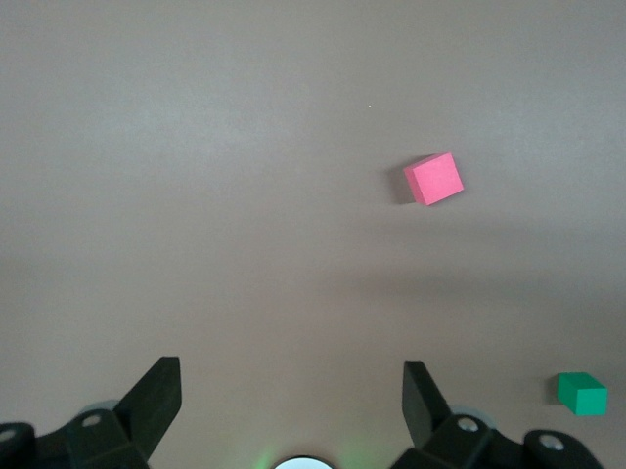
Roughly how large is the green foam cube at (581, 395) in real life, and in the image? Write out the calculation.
True size ≈ 7.2 cm
Opposite edges: (581, 372), (581, 415)
Size in pixels = 415 - 372 = 43 px
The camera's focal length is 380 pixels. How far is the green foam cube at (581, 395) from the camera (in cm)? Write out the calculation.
Depth = focal length · true size / size in pixels = 380 · 7.2 / 43 = 63.6 cm
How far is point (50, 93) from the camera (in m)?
0.588
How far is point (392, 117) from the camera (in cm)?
59.3
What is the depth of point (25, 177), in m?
0.612
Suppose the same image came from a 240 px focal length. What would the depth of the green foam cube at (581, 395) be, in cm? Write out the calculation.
Depth = focal length · true size / size in pixels = 240 · 7.2 / 43 = 40.2 cm
